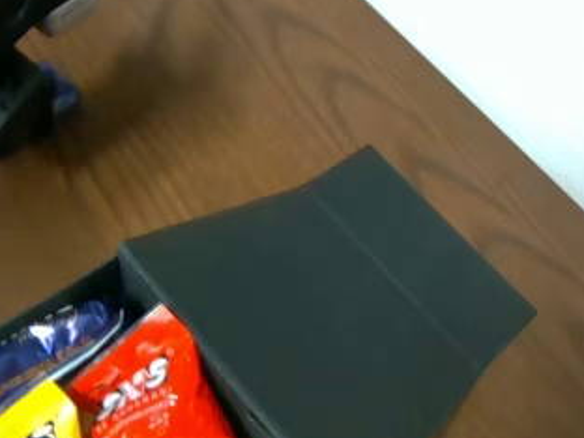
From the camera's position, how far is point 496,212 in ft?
1.693

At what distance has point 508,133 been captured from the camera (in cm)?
57.6

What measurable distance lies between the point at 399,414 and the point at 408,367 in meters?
0.041

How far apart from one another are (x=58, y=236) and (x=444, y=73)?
1.268 ft

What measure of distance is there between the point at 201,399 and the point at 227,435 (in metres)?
0.024

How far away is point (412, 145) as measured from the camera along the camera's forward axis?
21.27 inches

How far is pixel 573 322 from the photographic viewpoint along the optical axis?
471 mm

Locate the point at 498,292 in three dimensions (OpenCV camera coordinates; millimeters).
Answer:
(167, 59, 472)

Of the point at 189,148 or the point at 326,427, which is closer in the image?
the point at 326,427

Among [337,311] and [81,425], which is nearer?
[81,425]

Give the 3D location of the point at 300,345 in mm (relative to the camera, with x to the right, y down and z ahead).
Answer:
(6, 76, 363)

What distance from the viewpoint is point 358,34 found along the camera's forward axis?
60.1 centimetres

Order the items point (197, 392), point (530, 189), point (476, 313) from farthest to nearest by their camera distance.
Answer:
point (530, 189), point (476, 313), point (197, 392)

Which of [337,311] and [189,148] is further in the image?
[189,148]

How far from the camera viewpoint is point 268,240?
1.362 ft

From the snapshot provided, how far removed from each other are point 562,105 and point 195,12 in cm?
34.3

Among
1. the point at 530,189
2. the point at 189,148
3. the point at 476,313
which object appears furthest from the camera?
the point at 530,189

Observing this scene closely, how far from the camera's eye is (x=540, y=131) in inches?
21.87

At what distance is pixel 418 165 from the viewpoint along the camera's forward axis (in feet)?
1.733

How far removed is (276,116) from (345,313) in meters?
0.204

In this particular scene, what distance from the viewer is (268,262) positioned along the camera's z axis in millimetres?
399

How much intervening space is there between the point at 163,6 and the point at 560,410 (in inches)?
19.01

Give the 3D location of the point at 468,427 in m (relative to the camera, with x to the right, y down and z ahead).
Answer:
(0.126, 0.148, 0.413)
